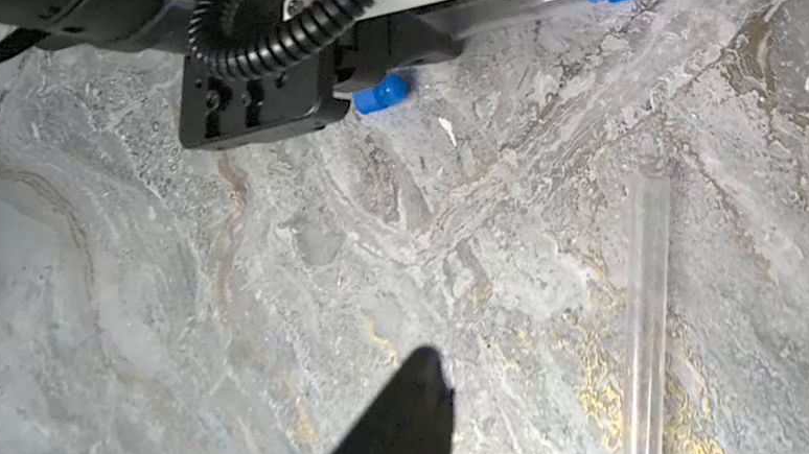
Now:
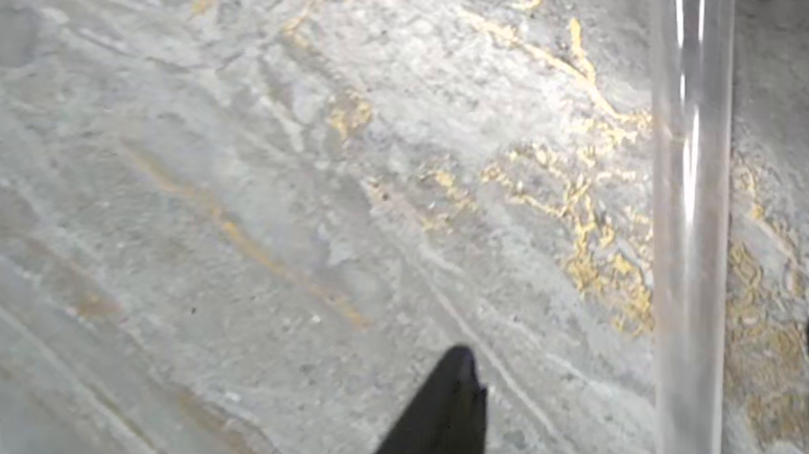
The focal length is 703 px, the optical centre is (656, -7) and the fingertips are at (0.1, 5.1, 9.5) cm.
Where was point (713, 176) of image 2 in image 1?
[661, 328]
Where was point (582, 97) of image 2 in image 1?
[598, 281]
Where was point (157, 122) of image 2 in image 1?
[382, 298]
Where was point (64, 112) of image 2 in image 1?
[337, 292]
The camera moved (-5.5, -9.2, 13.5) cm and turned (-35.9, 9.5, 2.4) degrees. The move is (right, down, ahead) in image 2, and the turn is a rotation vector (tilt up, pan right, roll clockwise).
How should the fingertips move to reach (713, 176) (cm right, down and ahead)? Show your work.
In image 1: (661, 328)
Lens distortion: small, but non-square pixels can throw off triangulation
Depth ≈ 14.1 cm
Right of the camera ≈ 1.1 cm
Down from the camera ≈ 3.4 cm
From the fingertips = (right, down, depth) - fingertips = (1.1, 3.4, 14.1) - (0.1, 5.1, 9.5) = (1.0, -1.7, 4.6) cm
If I closed now, would that point be between the fingertips? no
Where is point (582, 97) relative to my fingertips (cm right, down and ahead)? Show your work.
In image 1: (598, 281)
Lens distortion: small, but non-square pixels can throw off triangulation
Depth ≈ 14.0 cm
Right of the camera ≈ -1.5 cm
Down from the camera ≈ 1.9 cm
From the fingertips = (right, down, depth) - fingertips = (-1.5, 1.9, 14.0) - (0.1, 5.1, 9.5) = (-1.6, -3.2, 4.5) cm
If I closed now, would that point be between the fingertips? no
